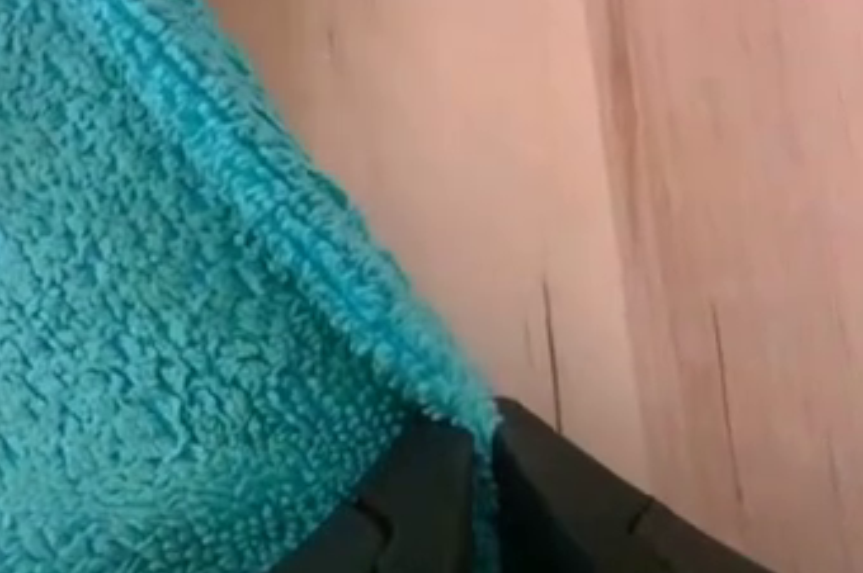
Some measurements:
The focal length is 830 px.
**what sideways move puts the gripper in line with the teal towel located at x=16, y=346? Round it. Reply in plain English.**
In the left-right direction, the teal towel located at x=16, y=346 is displaced from the claw by 6 centimeters to the left.

